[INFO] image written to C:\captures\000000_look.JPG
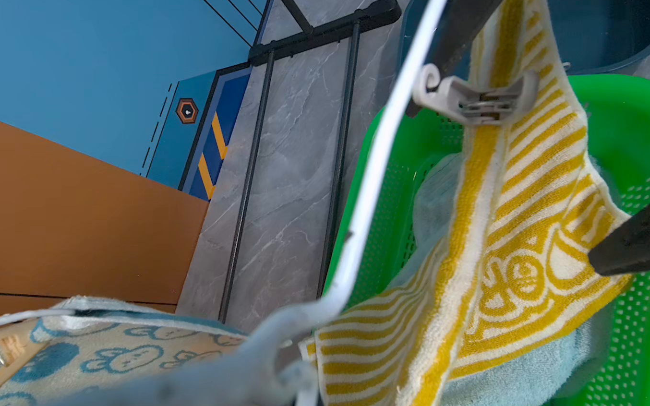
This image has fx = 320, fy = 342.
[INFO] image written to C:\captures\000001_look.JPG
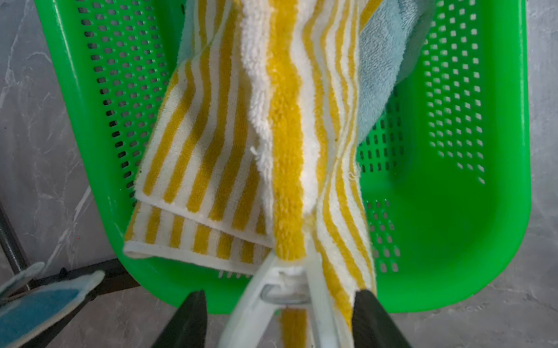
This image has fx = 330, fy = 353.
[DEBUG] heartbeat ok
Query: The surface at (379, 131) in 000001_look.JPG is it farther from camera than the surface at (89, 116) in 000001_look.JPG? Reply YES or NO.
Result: YES
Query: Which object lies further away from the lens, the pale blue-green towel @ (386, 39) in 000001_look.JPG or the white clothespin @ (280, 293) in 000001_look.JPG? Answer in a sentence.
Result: For the pale blue-green towel @ (386, 39) in 000001_look.JPG versus the white clothespin @ (280, 293) in 000001_look.JPG, the deeper object is the pale blue-green towel.
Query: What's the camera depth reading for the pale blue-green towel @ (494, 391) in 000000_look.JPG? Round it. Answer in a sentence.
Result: The camera is separated from the pale blue-green towel @ (494, 391) in 000000_look.JPG by 12 inches.
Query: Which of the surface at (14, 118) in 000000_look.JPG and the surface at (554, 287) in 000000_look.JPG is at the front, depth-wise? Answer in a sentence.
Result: Of the two, the surface at (14, 118) in 000000_look.JPG and the surface at (554, 287) in 000000_look.JPG, the one nearest the camera is the surface at (554, 287) in 000000_look.JPG.
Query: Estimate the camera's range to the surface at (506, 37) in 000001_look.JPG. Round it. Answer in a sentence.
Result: The camera's distance to the surface at (506, 37) in 000001_look.JPG comes out to 6 inches.
